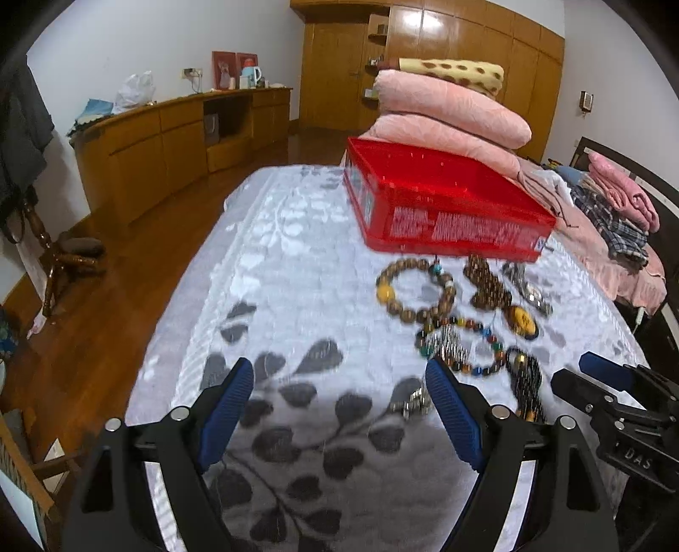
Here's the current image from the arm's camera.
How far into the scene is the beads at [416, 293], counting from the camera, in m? 0.210
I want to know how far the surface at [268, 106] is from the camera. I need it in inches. 75.7
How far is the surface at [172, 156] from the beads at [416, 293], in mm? 1649
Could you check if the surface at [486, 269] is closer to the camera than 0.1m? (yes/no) no
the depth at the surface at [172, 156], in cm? 117.8
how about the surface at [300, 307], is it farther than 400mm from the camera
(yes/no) no
